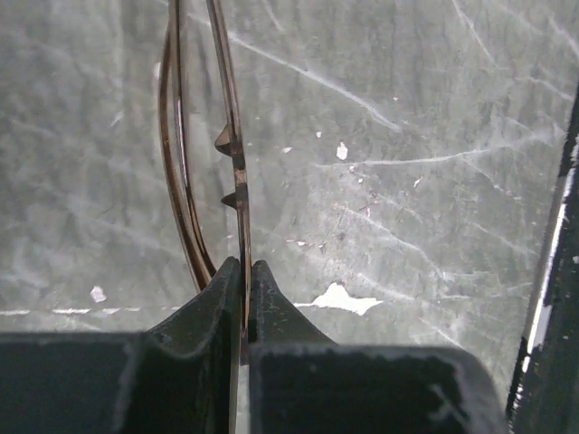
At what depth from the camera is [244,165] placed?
192 millimetres

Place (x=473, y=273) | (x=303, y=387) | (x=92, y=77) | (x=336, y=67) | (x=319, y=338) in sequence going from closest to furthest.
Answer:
(x=303, y=387)
(x=319, y=338)
(x=92, y=77)
(x=336, y=67)
(x=473, y=273)

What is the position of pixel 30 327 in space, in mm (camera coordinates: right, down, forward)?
(-129, 55, 184)

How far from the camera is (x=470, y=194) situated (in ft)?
0.74

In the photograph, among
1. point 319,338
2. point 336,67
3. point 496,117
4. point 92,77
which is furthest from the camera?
point 496,117

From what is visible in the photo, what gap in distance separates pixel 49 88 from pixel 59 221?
6.0 cm

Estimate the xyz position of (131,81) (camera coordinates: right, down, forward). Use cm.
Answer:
(-7.1, -6.1, 17.1)

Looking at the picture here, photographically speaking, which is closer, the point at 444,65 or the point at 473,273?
the point at 444,65

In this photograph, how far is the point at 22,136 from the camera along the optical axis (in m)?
0.17

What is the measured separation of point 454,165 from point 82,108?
0.19 meters

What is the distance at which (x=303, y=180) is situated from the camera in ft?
0.66

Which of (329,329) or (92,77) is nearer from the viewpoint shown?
(92,77)

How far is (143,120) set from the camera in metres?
0.18

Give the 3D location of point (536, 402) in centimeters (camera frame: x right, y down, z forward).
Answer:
(16.8, 12.7, 27.4)

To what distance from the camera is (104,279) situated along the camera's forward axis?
0.19 meters

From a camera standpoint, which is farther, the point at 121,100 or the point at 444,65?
the point at 444,65

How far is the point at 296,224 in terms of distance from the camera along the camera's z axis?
0.20 meters

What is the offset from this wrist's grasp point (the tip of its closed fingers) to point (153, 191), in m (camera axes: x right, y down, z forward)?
(-0.050, -0.031, 0.036)

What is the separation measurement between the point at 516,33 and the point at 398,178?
9.6 centimetres

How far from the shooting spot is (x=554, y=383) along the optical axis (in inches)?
10.77

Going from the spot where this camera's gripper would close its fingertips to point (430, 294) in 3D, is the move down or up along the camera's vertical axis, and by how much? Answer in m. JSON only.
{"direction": "down", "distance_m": 0.027}

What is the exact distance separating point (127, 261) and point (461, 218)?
0.18 meters

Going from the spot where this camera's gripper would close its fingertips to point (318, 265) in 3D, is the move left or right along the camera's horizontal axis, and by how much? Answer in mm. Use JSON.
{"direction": "right", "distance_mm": 31}

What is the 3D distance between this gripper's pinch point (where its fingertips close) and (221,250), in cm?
5.4

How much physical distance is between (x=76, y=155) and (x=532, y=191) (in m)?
0.25

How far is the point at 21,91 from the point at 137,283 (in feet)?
0.33

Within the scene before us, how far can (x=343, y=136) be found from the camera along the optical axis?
7.89 inches
